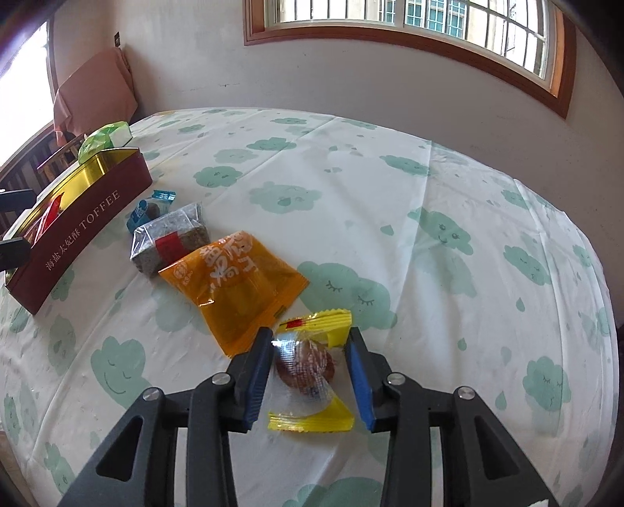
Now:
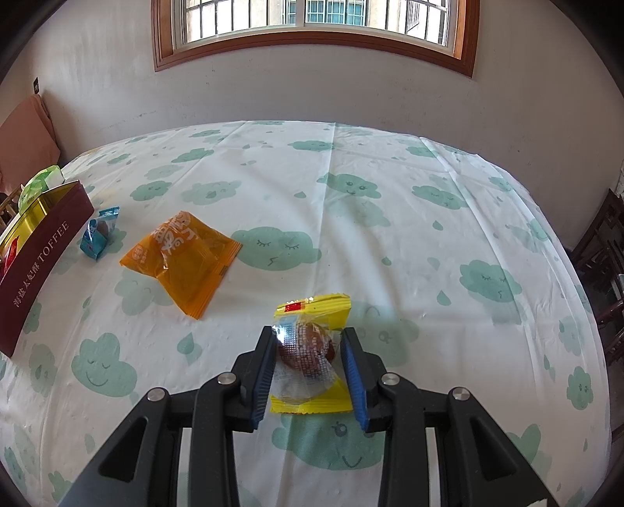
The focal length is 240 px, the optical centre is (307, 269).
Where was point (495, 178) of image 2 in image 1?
[578, 247]
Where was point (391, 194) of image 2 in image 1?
[483, 251]
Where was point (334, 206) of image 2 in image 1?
[422, 256]
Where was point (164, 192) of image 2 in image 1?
[231, 182]
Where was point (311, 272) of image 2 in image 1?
[380, 342]
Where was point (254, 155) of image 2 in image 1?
[341, 162]
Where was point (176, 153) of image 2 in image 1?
[253, 137]
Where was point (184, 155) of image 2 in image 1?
[261, 142]
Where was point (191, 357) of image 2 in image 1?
hidden
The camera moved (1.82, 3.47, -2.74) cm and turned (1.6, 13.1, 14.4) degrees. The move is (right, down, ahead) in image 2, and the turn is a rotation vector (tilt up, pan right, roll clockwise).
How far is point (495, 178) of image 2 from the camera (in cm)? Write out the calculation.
Same point in image 1: (578, 247)
Lens distortion: too large to triangulate
Estimated depth ~ 30.1 cm
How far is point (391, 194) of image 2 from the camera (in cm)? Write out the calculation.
Same point in image 1: (483, 251)
Lens distortion: too large to triangulate
Estimated depth ~ 22.9 cm
